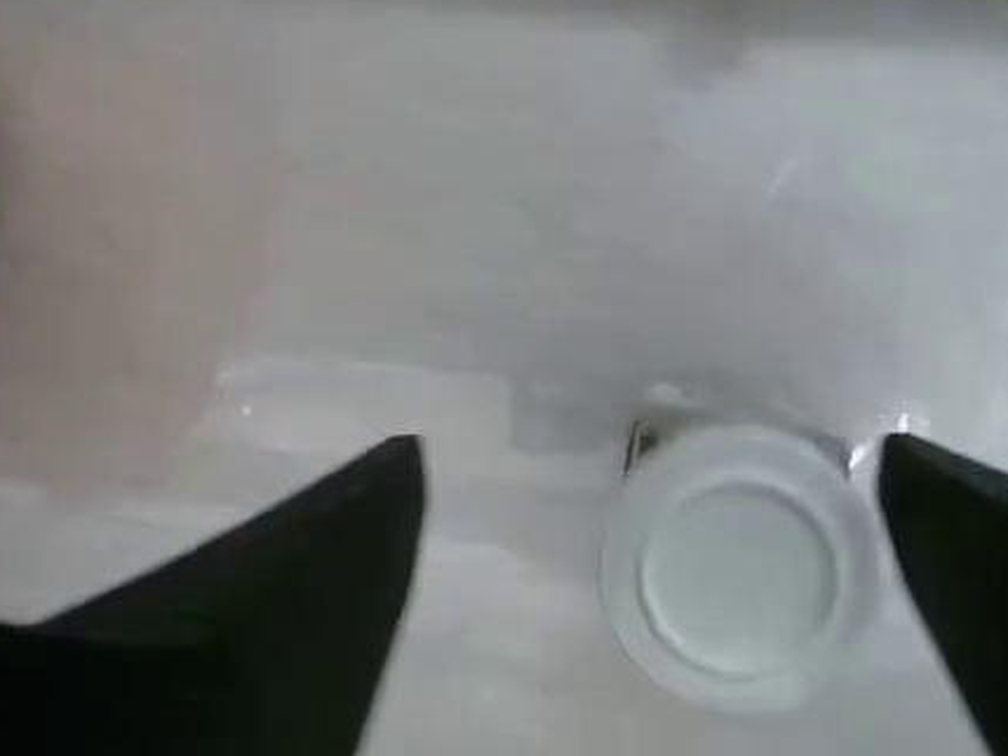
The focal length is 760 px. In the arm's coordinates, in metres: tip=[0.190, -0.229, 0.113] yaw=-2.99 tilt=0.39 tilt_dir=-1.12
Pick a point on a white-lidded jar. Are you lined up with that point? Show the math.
White-lidded jar: at (736, 581)
Going straight down, the gripper lands at: (654, 449)
Error right in the picture ~ 0.014 m
Error up in the picture ~ -0.021 m
Picture right, in the arm's axes = (cos(yaw), sin(yaw)) = (cos(-2.99), sin(-2.99)) = (-0.989, -0.151)
Picture up, in the arm's axes = (-sin(yaw), cos(yaw)) = (0.151, -0.989)
Move = error right * picture right + error up * picture up = 0.014 * (-0.989, -0.151) + (-0.021) * (0.151, -0.989) = (-0.017, 0.019) m
New position = tip + move = (0.190, -0.229) + (-0.017, 0.019) = (0.173, -0.210) m
Distance to move = sqrt((-0.017)**2 + 0.019**2) = 0.025 m
Lined up (within 0.02 m)? 0.025 >= 0.02, so no
